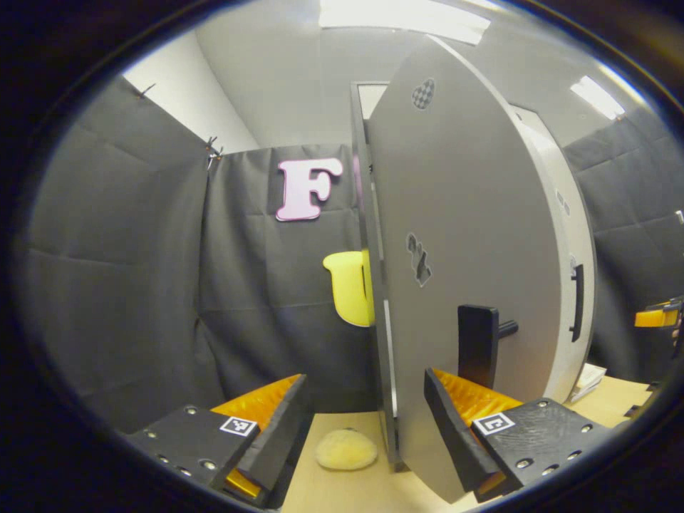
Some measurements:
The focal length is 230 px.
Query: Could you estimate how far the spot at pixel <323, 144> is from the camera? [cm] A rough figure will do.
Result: 99 cm
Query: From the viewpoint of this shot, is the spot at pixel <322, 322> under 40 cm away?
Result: No
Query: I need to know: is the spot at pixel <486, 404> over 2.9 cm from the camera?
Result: Yes
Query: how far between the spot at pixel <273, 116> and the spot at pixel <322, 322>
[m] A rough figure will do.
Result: 2.38 m
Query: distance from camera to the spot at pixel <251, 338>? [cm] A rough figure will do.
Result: 75 cm
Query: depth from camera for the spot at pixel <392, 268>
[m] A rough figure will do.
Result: 0.30 m
